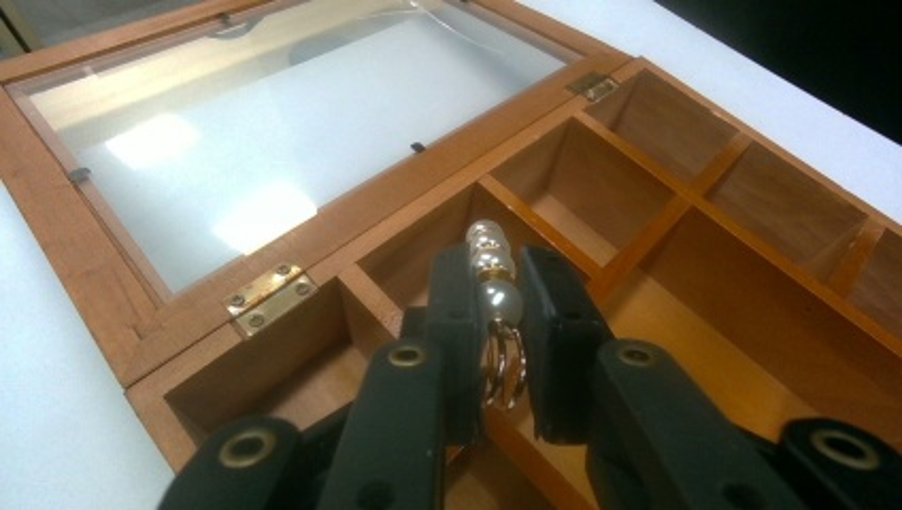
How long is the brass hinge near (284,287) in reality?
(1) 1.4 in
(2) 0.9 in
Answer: (2) 0.9 in
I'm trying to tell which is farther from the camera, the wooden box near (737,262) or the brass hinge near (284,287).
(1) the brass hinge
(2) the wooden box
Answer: (2) the wooden box
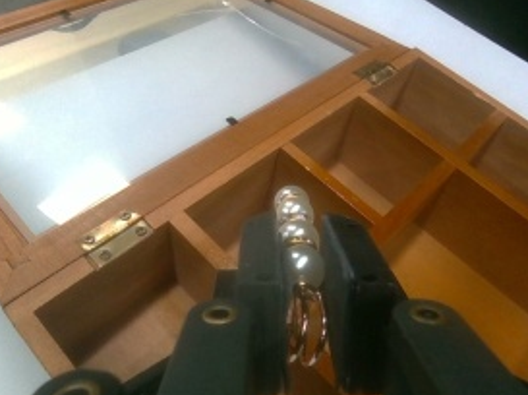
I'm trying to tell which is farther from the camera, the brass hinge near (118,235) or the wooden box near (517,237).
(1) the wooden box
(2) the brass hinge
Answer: (1) the wooden box
